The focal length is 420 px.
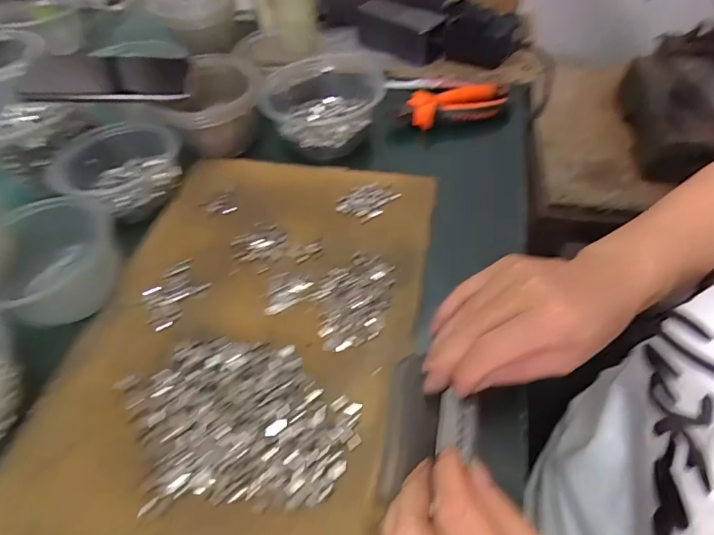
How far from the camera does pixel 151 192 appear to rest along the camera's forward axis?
16.19 inches

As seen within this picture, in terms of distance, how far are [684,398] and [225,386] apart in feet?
0.906

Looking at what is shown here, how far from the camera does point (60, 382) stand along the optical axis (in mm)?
313

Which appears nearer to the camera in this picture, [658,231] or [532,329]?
[532,329]

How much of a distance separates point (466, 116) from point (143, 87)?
37.5 centimetres

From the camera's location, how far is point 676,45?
493 millimetres

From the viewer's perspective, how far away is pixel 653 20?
2.267 ft

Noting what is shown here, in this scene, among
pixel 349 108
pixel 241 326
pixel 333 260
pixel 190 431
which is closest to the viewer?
pixel 190 431

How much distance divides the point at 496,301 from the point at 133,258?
1.052ft

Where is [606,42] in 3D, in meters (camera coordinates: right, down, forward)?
(0.425, -0.383, 0.711)

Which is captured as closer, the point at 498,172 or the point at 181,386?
the point at 181,386

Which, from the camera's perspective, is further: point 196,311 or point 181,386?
point 196,311

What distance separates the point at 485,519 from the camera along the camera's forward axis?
196mm

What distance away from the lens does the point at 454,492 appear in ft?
0.681

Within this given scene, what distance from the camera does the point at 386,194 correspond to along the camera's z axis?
41.8 centimetres

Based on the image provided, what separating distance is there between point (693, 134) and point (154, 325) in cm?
53.5

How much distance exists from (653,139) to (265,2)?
0.543m

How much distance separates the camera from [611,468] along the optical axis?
271 millimetres

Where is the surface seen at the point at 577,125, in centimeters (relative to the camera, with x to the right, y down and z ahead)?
(27.5, -17.8, 52.1)

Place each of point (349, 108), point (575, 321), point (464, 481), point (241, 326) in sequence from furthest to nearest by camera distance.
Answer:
point (349, 108), point (241, 326), point (575, 321), point (464, 481)

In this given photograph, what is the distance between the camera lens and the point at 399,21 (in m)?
0.563

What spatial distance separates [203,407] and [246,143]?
0.295 meters

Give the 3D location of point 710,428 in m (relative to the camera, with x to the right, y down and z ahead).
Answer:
(0.169, 0.077, 0.200)
